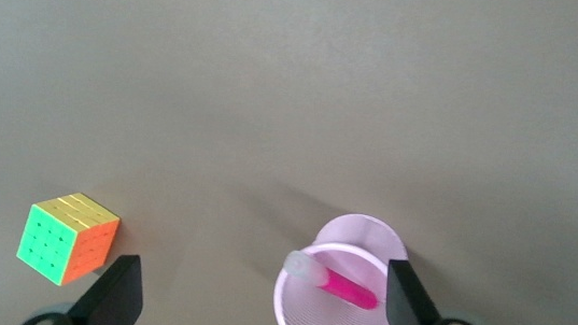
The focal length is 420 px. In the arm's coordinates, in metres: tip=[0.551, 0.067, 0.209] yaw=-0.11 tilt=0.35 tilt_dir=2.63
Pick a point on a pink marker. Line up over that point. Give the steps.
Pink marker: at (350, 287)
Going straight down, the gripper lands at: (355, 205)
Offset right in the image ~ 0.003 m
Offset up in the image ~ -0.054 m
Image right, in the arm's axes = (cos(yaw), sin(yaw)) = (cos(-0.11), sin(-0.11)) = (0.994, -0.110)
Image up, in the arm's axes = (-sin(yaw), cos(yaw)) = (0.110, 0.994)
Move = offset right * image right + offset up * image up = 0.003 * (0.994, -0.110) + (-0.054) * (0.110, 0.994) = (-0.003, -0.054) m
New position = tip + move = (0.551, 0.067) + (-0.003, -0.054) = (0.548, 0.013) m
Length of the move = sqrt((-0.003)**2 + (-0.054)**2) = 0.054 m
Lined up before moving (within 0.02 m)? 0.054 >= 0.02, so no
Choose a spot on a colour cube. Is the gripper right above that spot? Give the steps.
Colour cube: at (68, 237)
Going straight down, the gripper lands at: (355, 205)
Offset right in the image ~ -0.260 m
Offset up in the image ~ -0.028 m
Image right, in the arm's axes = (cos(yaw), sin(yaw)) = (cos(-0.11), sin(-0.11)) = (0.994, -0.110)
Image up, in the arm's axes = (-sin(yaw), cos(yaw)) = (0.110, 0.994)
Move = offset right * image right + offset up * image up = -0.260 * (0.994, -0.110) + (-0.028) * (0.110, 0.994) = (-0.262, 0.001) m
New position = tip + move = (0.551, 0.067) + (-0.262, 0.001) = (0.289, 0.068) m
Length of the move = sqrt((-0.262)**2 + 0.001**2) = 0.262 m
Lined up (within 0.02 m)? 0.262 >= 0.02, so no
